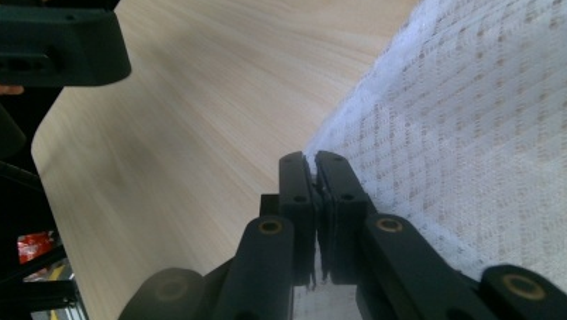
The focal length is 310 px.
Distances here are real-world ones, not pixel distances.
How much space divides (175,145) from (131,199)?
2.06 inches

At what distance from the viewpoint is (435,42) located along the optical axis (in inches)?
4.20

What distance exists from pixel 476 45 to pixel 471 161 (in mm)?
47

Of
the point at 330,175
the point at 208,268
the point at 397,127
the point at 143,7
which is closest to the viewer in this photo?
the point at 330,175

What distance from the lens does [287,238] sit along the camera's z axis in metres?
0.064

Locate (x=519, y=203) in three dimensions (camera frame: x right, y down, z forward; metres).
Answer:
(0.070, 0.013, 0.090)

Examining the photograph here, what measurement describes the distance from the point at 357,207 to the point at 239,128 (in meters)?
0.120

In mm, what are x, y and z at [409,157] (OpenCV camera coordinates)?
(41, -1, 101)

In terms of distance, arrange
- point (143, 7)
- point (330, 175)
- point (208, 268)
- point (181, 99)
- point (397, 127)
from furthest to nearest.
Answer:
point (143, 7) → point (181, 99) → point (208, 268) → point (397, 127) → point (330, 175)

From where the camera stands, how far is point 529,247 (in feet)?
0.274

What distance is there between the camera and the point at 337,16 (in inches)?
6.48

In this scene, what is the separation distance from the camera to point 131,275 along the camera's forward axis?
0.199m

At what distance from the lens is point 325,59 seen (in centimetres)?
16.2

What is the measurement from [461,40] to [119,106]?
25.1cm

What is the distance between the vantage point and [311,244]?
76 millimetres

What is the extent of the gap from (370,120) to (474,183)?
0.040m

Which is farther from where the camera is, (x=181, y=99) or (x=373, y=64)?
(x=181, y=99)

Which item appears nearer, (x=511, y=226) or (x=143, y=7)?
(x=511, y=226)

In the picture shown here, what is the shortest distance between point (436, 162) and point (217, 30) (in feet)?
0.585

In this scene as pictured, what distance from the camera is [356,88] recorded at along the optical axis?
5.11 inches

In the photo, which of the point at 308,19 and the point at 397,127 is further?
the point at 308,19

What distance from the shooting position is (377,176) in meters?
0.106

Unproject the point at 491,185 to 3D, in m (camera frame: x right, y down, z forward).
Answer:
(0.065, 0.008, 0.095)
